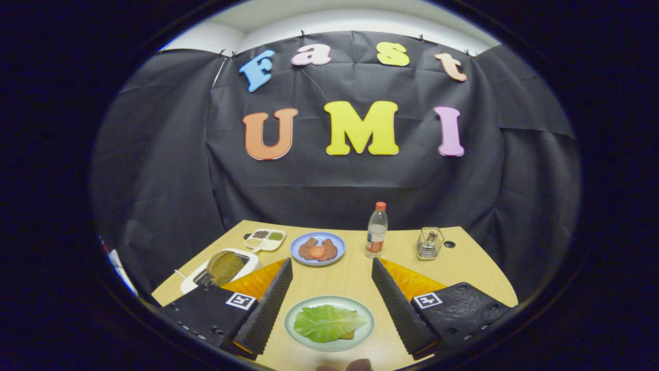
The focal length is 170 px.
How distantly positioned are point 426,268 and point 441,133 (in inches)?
29.05

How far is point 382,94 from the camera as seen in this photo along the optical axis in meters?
0.69

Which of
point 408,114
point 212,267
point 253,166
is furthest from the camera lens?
point 253,166

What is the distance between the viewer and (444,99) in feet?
2.05

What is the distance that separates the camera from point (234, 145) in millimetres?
800

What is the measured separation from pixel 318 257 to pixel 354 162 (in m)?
0.54

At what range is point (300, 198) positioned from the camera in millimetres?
883

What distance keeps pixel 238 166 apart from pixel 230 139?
7.67 inches

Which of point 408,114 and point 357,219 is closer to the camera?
point 408,114

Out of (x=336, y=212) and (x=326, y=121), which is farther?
(x=336, y=212)

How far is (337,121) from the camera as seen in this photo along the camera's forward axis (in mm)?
773

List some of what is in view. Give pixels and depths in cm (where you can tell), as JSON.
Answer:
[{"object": "plastic bottle", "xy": [377, 230], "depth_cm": 51.2}, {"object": "blue plate", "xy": [334, 242], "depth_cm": 63.2}, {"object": "pale green plate", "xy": [366, 330]}, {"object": "white toaster", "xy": [242, 257], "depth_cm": 32.1}, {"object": "white divided tray", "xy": [265, 239], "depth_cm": 63.3}, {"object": "wire holder", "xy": [429, 243]}]

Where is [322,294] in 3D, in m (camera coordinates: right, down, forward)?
(-0.034, 0.345, 0.377)

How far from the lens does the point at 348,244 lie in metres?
0.65

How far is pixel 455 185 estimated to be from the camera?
0.76 m

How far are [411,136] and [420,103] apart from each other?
0.751ft

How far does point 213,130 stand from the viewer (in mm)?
741

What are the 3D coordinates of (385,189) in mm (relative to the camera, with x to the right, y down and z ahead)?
(261, 3, 826)
